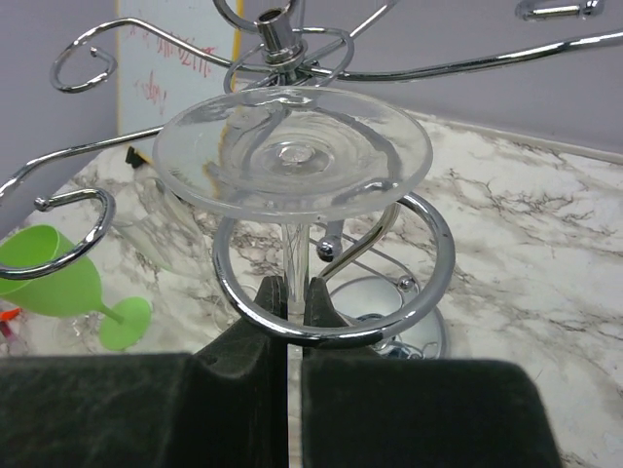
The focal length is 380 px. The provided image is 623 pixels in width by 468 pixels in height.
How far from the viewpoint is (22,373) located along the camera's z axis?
32 mm

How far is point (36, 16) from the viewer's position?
0.650 m

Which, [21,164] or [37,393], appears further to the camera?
[21,164]

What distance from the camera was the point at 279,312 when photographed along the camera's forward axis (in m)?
0.105

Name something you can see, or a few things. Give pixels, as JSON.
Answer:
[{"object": "stem", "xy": [295, 255]}]

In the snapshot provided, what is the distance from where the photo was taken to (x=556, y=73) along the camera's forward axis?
447 millimetres

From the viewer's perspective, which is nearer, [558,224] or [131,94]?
[558,224]

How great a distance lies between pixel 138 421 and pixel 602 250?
49.4cm

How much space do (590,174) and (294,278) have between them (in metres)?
0.486

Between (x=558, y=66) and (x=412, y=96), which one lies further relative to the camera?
(x=412, y=96)

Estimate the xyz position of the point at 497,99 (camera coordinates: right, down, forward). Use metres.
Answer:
(0.250, -0.187, 0.516)

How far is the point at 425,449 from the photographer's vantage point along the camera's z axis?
0.028 meters

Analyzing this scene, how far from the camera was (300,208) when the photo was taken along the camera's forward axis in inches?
3.54

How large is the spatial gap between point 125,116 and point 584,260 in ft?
2.422

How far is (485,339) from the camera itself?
38.1 cm

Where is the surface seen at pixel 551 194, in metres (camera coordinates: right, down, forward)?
(0.287, -0.051, 0.458)

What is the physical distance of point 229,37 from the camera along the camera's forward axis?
0.454 m
